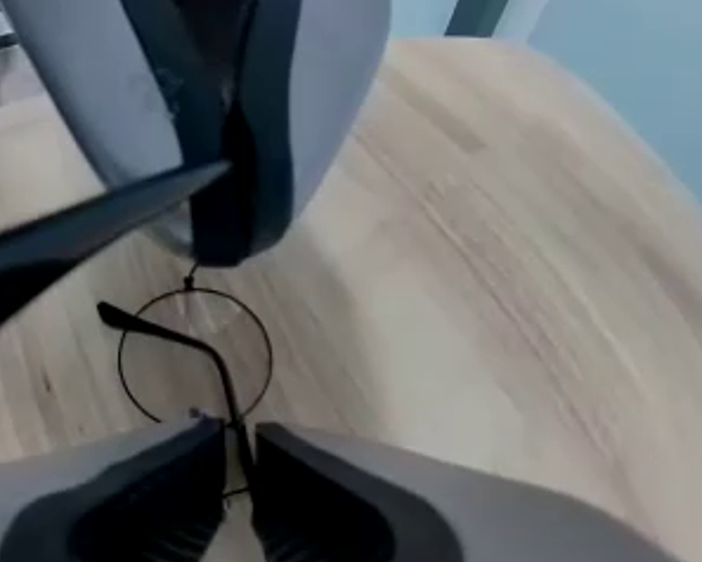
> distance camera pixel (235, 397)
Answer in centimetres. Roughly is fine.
12
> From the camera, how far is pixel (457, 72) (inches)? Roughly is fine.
13
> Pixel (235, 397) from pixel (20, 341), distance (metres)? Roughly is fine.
0.09
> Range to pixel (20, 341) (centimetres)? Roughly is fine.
9
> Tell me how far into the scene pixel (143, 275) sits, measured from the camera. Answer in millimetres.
127
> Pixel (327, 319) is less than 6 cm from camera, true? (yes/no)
no
